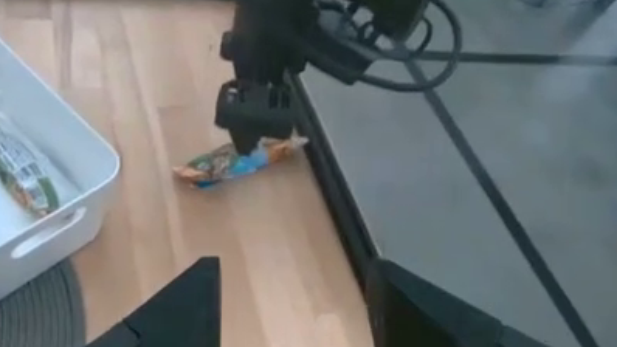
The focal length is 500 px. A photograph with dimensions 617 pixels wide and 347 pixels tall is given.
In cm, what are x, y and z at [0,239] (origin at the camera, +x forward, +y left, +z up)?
(35.8, 23.9, -5.0)

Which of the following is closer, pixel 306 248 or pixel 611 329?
pixel 306 248

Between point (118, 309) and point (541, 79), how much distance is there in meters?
2.73

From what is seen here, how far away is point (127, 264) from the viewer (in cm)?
39.2

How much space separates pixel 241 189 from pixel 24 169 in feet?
0.64

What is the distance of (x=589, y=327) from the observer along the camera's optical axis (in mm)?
1755

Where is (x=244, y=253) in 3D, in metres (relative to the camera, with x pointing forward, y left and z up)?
(0.438, 0.058, -0.071)

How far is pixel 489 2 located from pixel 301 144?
9.489 ft

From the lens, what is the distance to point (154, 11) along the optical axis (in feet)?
1.98

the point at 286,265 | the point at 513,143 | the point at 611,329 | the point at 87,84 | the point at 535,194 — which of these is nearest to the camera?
the point at 286,265

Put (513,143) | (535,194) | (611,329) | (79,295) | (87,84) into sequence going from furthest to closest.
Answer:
(513,143), (535,194), (611,329), (87,84), (79,295)

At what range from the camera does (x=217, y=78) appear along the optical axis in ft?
1.86

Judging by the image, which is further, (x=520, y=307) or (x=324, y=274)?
(x=520, y=307)

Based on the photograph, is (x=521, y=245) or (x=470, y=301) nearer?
(x=470, y=301)

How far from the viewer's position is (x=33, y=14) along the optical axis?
1.742 feet

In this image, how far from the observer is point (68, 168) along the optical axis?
0.40 m

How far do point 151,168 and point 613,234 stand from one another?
2.15 m

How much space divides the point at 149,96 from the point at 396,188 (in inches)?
55.78

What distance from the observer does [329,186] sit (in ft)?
1.66

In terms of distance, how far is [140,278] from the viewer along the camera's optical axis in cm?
38.8

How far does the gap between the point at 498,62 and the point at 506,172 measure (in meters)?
0.78

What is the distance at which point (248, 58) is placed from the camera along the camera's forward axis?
1.276 ft

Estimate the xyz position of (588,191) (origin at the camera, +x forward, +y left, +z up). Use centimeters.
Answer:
(224.3, -115.9, -8.1)
